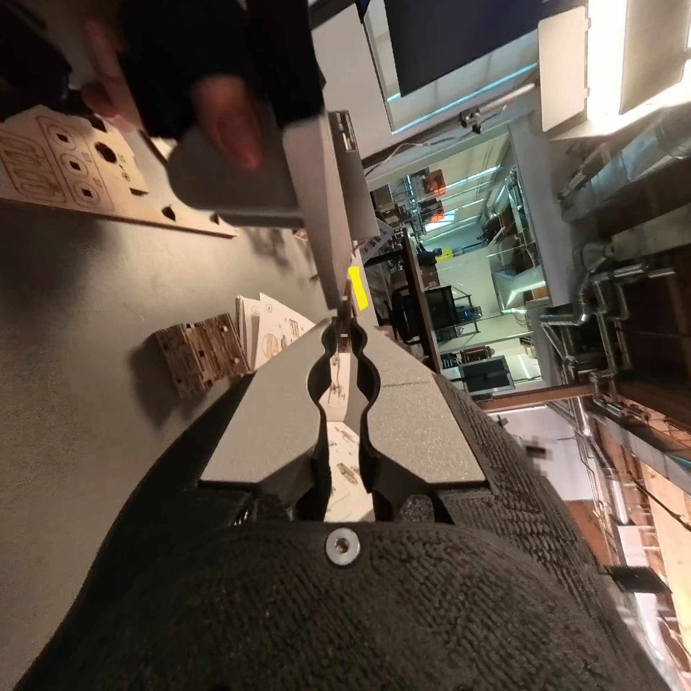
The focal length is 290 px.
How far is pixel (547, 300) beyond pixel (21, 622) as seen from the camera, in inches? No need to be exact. 190
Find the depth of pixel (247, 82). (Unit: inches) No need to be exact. 3
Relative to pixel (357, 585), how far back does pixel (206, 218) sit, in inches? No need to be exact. 6
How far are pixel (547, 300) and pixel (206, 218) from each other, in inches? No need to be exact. 233
